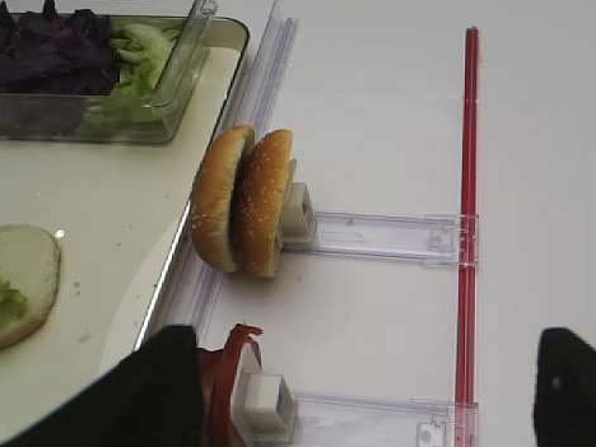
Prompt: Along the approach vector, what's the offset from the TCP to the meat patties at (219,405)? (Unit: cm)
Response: Around 13.8 centimetres.

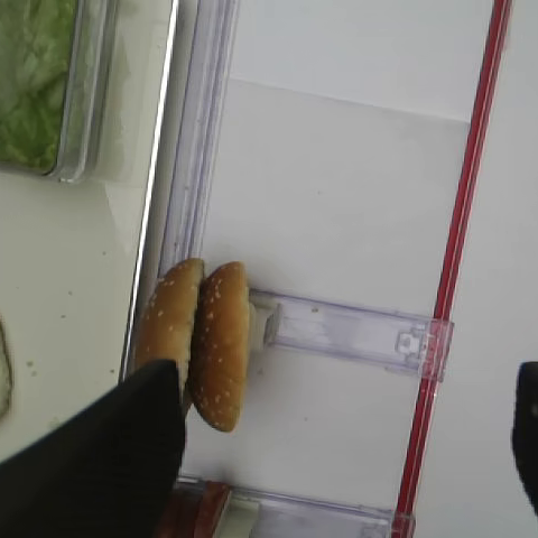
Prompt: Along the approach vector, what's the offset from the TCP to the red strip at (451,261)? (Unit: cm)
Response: Around 22.0 centimetres.

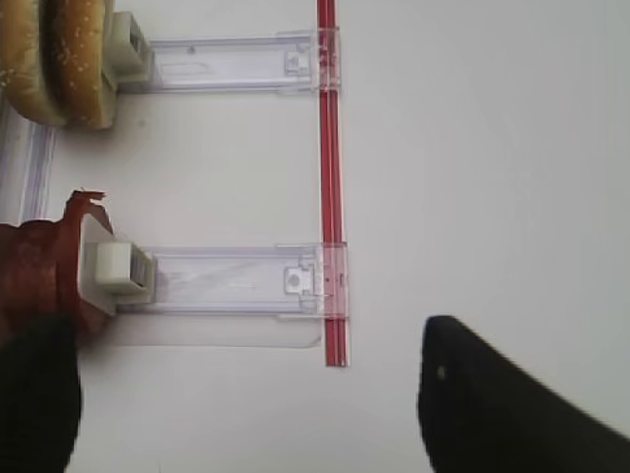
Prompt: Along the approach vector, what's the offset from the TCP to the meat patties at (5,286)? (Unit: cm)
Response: Around 14.5 centimetres.

